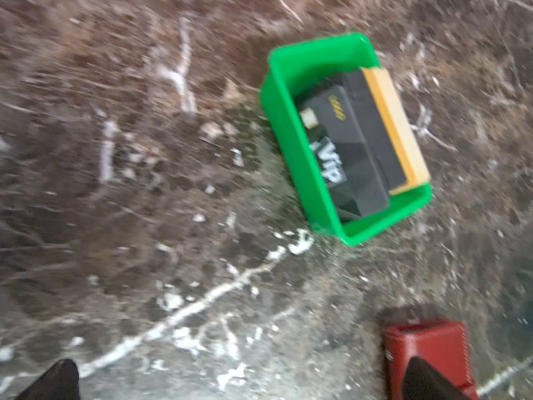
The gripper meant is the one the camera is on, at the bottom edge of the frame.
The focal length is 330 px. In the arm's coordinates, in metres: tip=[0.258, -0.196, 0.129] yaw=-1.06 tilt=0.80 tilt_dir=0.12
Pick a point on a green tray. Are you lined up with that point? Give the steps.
Green tray: at (303, 62)
Where the gripper would land if lowered vertically: (161, 328)
Error right in the image ≈ 0.087 m
Error up in the image ≈ 0.168 m
Image right, in the arm's axes = (cos(yaw), sin(yaw)) = (cos(-1.06), sin(-1.06)) = (0.489, -0.872)
Image up, in the arm's axes = (-sin(yaw), cos(yaw)) = (0.872, 0.489)
Move = error right × image right + error up × image up = 0.087 × (0.489, -0.872) + 0.168 × (0.872, 0.489) = (0.189, 0.006) m
Goal = tip + move = (0.258, -0.196) + (0.189, 0.006) = (0.447, -0.190) m
Distance to move = √(0.189² + 0.006²) = 0.189 m
Lined up (within 0.02 m)? 0.189 ≥ 0.02, so no
